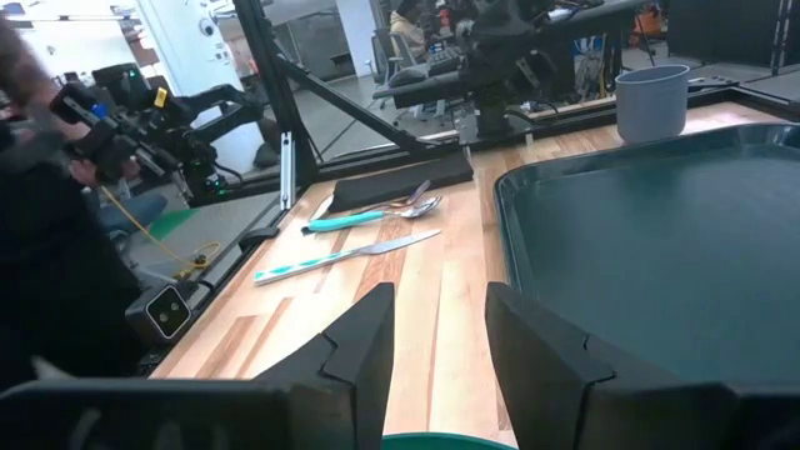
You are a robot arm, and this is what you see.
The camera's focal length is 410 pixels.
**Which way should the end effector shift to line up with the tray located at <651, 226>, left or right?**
Right.

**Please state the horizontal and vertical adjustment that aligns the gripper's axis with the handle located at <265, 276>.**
Left: 0.170 m, down: 0.168 m.

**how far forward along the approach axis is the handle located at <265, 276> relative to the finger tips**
Roughly 0.333 m.

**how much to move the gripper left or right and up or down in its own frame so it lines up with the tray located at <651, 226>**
Right: 0.229 m, down: 0.080 m.

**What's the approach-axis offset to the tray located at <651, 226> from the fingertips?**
Roughly 0.267 m.

